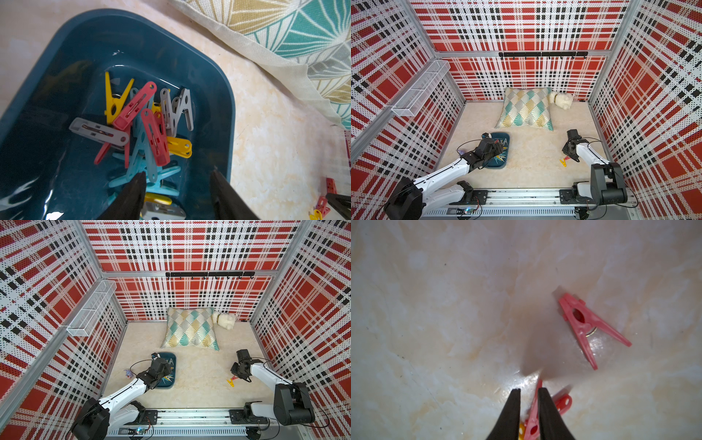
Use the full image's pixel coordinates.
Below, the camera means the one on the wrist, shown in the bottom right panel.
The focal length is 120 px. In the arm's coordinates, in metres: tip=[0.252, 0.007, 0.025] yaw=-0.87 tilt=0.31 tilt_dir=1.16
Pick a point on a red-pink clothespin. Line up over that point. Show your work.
Red-pink clothespin: at (534, 412)
Spot straight below the gripper: (535, 384)
Gap right in the picture ≈ 0.000 m
Gap up in the picture ≈ -0.018 m
Picture right, in the arm's axes = (cos(yaw), sin(yaw)) = (cos(-0.87), sin(-0.87)) = (0.645, -0.764)
Picture up, in the arm's axes = (-sin(yaw), cos(yaw)) = (0.764, 0.645)
Move = gap right · picture right + gap up · picture up = 0.000 · (0.645, -0.764) + (-0.018) · (0.764, 0.645) = (-0.014, -0.012) m
New position = tip + move = (0.252, 0.007) + (-0.014, -0.012) = (0.238, -0.005) m
Length of the move = √((-0.014)² + (-0.012)²) = 0.018 m
Lined up to begin with (within 0.02 m)? 0.018 < 0.02, so yes
